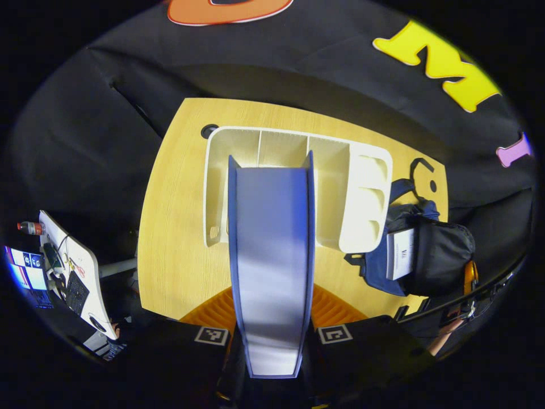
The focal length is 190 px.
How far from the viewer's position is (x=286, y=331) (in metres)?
0.083

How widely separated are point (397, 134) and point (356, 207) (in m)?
0.402

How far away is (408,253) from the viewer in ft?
1.309

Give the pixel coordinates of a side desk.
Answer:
(67,267)

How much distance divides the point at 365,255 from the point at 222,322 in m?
0.440

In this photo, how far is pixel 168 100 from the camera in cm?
43.9

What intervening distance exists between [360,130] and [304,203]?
530 millimetres

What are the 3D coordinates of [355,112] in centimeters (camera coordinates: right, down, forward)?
(23.4, -29.5, 40.5)

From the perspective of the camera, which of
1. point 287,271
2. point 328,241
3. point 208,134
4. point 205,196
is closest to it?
point 287,271

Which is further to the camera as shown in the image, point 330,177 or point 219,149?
point 330,177

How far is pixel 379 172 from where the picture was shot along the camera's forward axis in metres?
0.288

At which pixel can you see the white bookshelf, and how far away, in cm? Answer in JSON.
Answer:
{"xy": [363, 199], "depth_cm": 29.2}

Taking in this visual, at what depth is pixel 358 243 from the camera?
11.95 inches

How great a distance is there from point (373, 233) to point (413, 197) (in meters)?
0.330

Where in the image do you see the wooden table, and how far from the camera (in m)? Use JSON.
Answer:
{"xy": [170, 227], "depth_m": 0.382}

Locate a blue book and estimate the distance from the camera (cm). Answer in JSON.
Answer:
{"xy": [272, 244], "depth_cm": 8.9}

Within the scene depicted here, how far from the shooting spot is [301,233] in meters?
0.090

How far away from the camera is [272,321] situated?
0.084 m

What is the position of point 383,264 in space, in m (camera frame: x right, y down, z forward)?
(0.318, 0.193, 0.417)

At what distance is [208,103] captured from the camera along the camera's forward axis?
0.427 metres

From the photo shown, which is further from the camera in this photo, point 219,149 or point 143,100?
point 143,100
